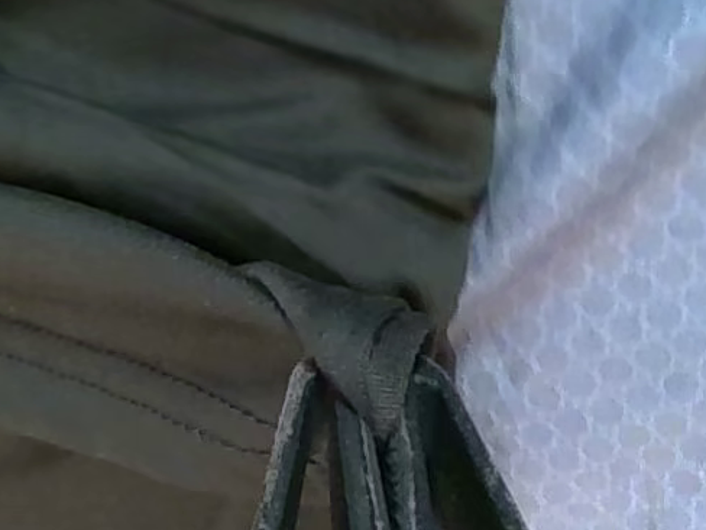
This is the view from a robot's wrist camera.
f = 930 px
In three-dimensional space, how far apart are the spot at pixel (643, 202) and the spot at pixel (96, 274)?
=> 103 millimeters or so.
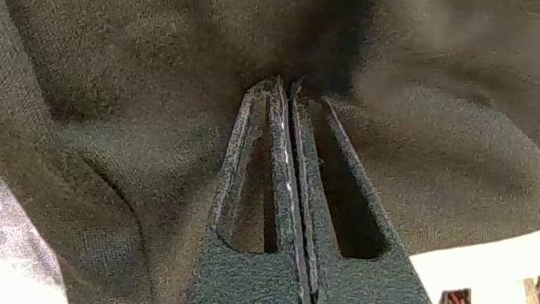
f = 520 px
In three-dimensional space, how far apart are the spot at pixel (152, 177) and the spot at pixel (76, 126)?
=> 20 millimeters or so.
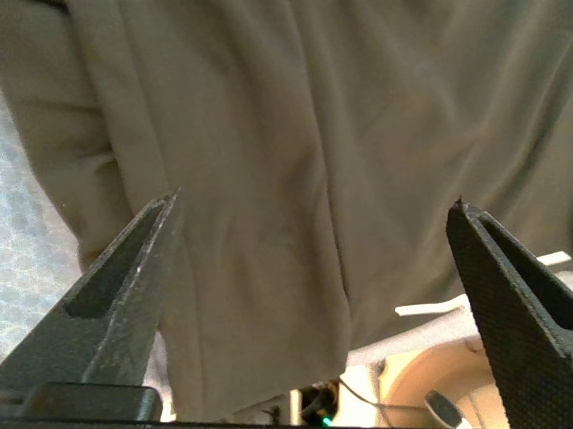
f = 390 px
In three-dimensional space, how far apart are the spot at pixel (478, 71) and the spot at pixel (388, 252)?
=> 107 millimeters or so.
